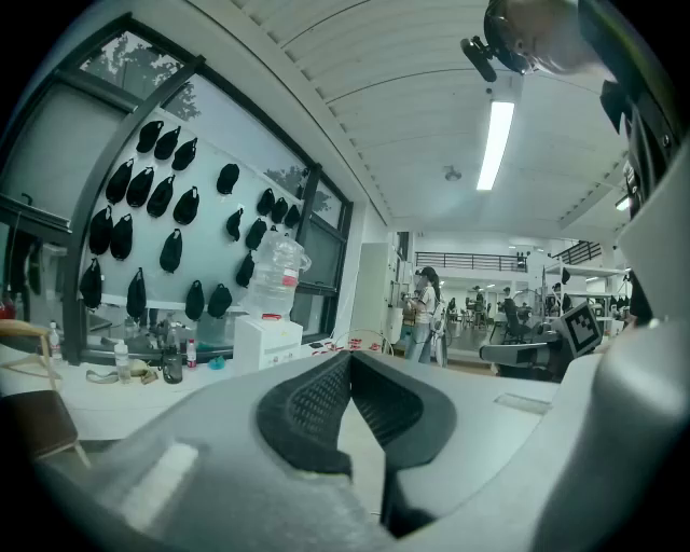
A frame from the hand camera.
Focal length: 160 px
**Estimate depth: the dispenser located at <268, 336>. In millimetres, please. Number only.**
740

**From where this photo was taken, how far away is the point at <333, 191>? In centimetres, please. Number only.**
232.9

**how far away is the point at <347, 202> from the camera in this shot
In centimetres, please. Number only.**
268.3

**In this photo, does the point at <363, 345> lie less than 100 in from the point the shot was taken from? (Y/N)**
Y.

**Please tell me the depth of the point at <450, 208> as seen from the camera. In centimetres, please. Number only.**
278.5

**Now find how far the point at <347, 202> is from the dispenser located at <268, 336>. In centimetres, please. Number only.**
250.9

